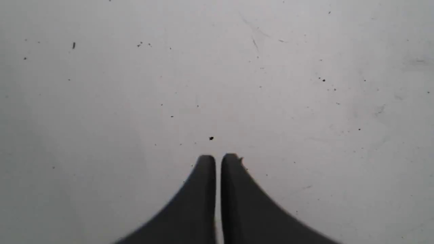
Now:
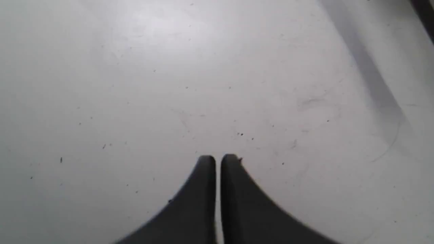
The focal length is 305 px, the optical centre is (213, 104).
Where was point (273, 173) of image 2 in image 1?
[343, 138]
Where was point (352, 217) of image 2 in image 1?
[407, 207]
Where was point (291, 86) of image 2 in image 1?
[404, 36]
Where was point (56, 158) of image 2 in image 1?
[65, 41]
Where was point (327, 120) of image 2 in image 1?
[427, 92]
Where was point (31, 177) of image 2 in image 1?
[23, 59]
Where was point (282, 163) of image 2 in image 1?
[358, 129]
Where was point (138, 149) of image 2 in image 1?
[185, 63]
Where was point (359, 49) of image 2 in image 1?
out of view
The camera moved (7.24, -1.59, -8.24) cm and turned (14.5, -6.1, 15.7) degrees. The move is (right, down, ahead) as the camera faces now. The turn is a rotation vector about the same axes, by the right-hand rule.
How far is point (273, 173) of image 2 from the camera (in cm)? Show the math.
Match in image 1: (343, 138)
Lens distortion: small
Without the rotation = (343, 138) rotated by (-14.5, 6.1, -15.7) degrees = (407, 177)
Disparity in x = 407 − 273 = 134 px
Pixels from centre = 407 − 213 = 194 px
Depth = (focal length × move right − pixels from centre × move ahead) ÷ disparity = (305 × 7.24 − 194 × (-8.24)) ÷ 134 = (2208.2 − (-1598.56)) ÷ 134 = 3806.76 ÷ 134 = 28.4 cm
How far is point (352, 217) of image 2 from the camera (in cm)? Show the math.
Match in image 1: (407, 207)
Lens distortion: small
Without the rotation = (407, 207) rotated by (-14.5, 6.1, -15.7) degrees = (519, 239)
Disparity in x = 519 − 352 = 167 px
Pixels from centre = 519 − 213 = 306 px
Depth = (focal length × move right − pixels from centre × move ahead) ÷ disparity = (305 × 7.24 − 306 × (-8.24)) ÷ 167 = (2208.2 − (-2521.44)) ÷ 167 = 4729.64 ÷ 167 = 28.3 cm
